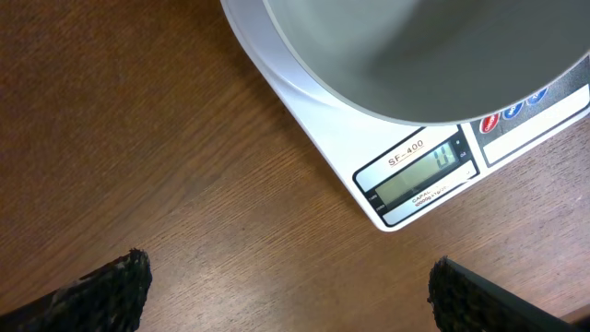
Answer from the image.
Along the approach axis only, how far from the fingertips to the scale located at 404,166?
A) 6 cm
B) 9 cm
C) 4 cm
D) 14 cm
B

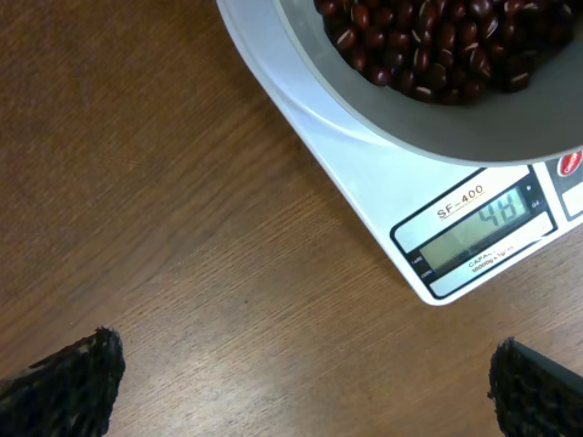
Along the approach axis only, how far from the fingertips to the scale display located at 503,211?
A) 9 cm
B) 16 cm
A

